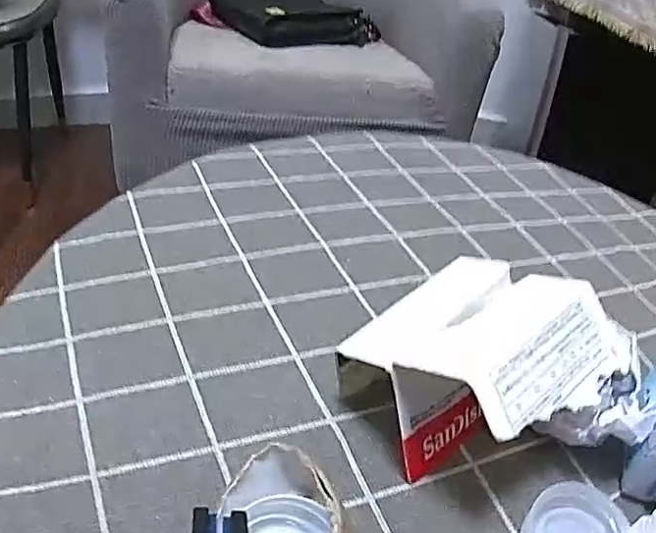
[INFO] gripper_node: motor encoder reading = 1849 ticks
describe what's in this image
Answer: A round table with a grey checked cloth holds an opened white and red cardboard package, crumpled plastic and some clear containers, with a grey armchair behind it carrying a black bag-like item.
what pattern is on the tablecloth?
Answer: white grid lines on grey
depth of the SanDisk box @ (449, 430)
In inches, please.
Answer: about 7.7 in
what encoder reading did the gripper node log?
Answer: 1849 ticks
